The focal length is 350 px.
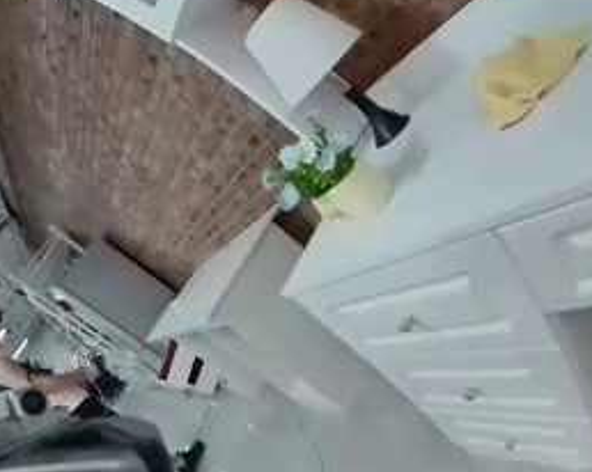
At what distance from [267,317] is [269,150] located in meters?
0.62

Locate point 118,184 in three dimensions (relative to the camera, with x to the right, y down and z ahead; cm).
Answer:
(-102.3, -34.9, 191.1)

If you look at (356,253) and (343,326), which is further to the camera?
(343,326)

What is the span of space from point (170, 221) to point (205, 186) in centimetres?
48.4

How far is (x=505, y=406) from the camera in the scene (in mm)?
601

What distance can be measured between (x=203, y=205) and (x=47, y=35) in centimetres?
107.0

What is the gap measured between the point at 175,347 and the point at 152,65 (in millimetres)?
1476

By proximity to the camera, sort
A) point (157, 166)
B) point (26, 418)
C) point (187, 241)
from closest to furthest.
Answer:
point (26, 418) < point (157, 166) < point (187, 241)

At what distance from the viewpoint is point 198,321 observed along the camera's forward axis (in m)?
1.23

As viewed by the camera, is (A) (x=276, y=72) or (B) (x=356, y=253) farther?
(A) (x=276, y=72)

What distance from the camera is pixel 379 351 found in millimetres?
675

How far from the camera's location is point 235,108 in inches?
49.20

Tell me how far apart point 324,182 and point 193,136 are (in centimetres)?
101.4

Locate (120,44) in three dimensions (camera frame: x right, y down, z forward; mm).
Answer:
(-597, -756, 1170)

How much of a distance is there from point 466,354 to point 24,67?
2084 mm

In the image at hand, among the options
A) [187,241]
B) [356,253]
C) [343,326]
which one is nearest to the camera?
[356,253]

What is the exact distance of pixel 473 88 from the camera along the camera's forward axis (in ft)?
2.04

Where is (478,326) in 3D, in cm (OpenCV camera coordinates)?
(26.7, 11.7, 49.2)

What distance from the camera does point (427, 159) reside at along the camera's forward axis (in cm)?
58.5

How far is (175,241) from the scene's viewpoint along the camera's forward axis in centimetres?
214.5

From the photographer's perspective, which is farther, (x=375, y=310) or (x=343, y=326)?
(x=343, y=326)

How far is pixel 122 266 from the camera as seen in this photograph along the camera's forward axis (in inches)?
99.49

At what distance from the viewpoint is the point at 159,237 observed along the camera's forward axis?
2.19 meters
